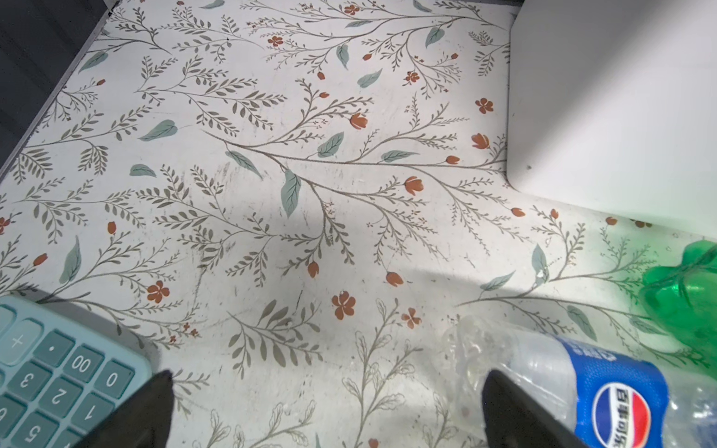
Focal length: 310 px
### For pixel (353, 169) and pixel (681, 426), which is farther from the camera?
Pixel (353, 169).

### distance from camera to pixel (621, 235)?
10.0 inches.

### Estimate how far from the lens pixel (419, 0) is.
13.7 inches.

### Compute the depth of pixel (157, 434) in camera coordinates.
3.2 inches.

